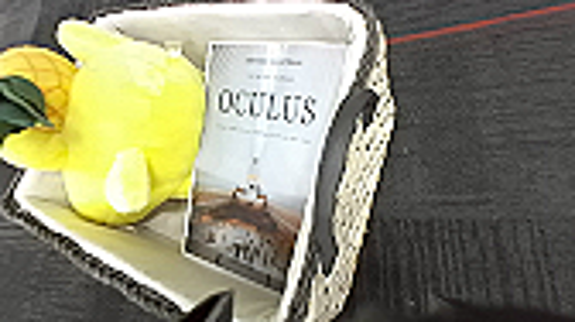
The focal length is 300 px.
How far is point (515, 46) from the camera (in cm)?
36.5
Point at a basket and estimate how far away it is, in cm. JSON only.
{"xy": [131, 255], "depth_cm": 31.5}
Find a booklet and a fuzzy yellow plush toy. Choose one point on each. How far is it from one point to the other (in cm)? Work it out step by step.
Booklet: at (272, 80), depth ≈ 32.1 cm
Fuzzy yellow plush toy: at (121, 149), depth ≈ 30.7 cm
Offset in the image plane ≈ 17.2 cm
Depth offset = 32.1 - 30.7 = 1.4 cm
Total distance = √(offset in the image plane² + depth offset²) = √(17.2² + 1.4²) = 17.3 cm
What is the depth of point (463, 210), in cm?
33.9
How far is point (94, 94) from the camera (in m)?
0.30
